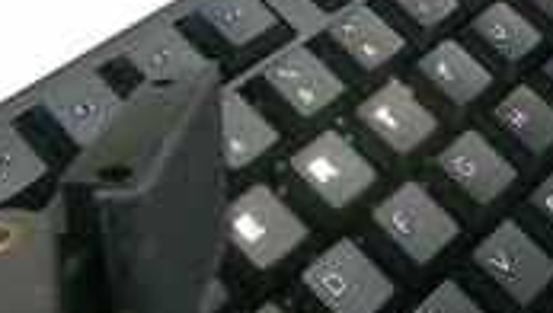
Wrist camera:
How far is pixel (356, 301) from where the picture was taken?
~12.6 cm

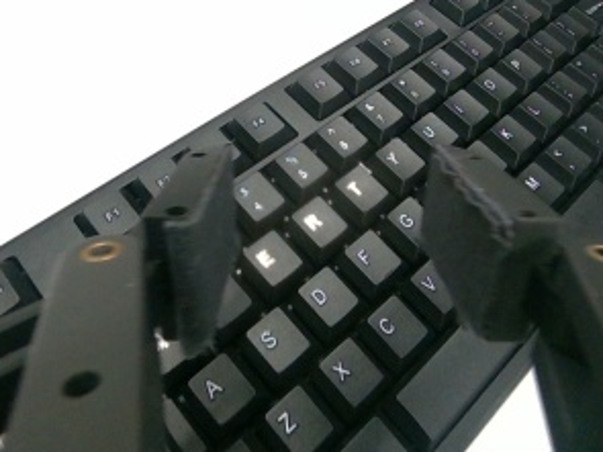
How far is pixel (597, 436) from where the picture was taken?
~5.8 cm

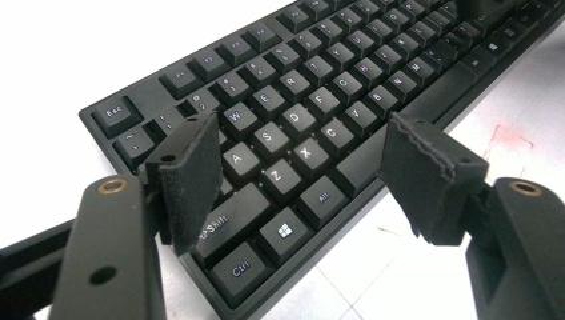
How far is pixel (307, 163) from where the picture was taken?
~13.9 cm

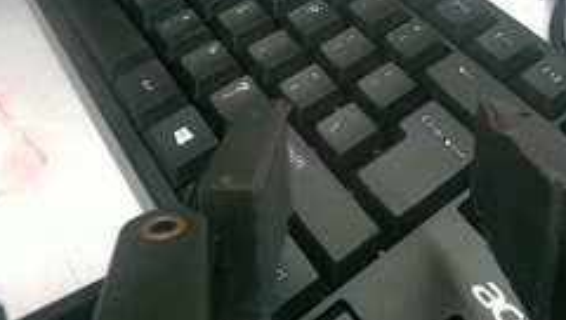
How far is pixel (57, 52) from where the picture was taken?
~20.0 cm

